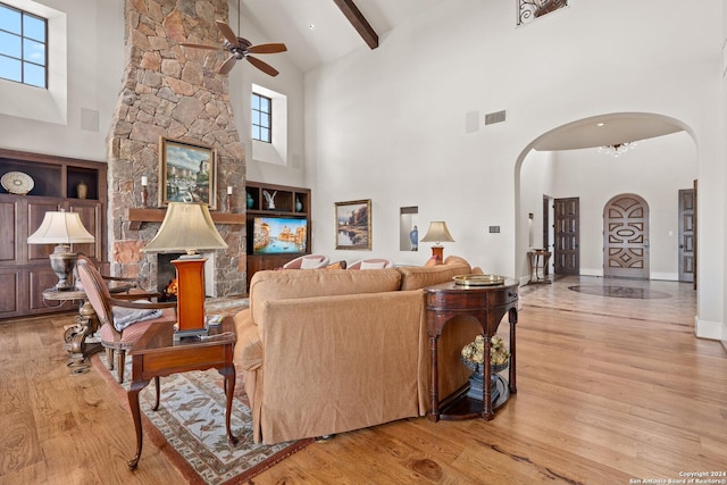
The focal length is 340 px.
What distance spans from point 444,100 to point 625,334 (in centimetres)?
479

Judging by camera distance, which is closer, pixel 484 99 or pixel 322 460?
pixel 322 460

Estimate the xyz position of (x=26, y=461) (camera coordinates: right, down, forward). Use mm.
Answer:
(-1750, 1139, 1771)

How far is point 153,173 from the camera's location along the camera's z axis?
5840 mm

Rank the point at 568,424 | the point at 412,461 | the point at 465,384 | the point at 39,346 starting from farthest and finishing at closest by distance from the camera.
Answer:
the point at 39,346
the point at 465,384
the point at 568,424
the point at 412,461

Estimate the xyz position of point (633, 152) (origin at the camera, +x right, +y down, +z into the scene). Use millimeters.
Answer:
(7450, -2478, 9414)

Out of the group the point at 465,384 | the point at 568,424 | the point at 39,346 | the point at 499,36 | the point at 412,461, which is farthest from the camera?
the point at 499,36

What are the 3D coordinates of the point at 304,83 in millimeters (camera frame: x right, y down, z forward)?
(-1550, -4213, 9031)

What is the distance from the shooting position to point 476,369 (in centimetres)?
234

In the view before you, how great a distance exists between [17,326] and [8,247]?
114 cm

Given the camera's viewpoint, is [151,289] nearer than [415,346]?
No

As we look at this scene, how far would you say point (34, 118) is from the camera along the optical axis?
501 centimetres

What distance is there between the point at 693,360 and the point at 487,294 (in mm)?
2693

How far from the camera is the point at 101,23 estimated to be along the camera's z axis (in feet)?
18.5

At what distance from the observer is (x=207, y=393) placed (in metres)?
2.58

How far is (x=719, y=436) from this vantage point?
1.97 metres

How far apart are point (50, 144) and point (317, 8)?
5538 millimetres

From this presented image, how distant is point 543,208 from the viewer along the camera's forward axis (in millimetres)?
9969

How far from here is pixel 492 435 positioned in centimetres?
200

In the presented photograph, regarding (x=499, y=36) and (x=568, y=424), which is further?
(x=499, y=36)

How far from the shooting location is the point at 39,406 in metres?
2.40

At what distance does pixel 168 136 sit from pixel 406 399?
6.05 m

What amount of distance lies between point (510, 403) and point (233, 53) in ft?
18.1
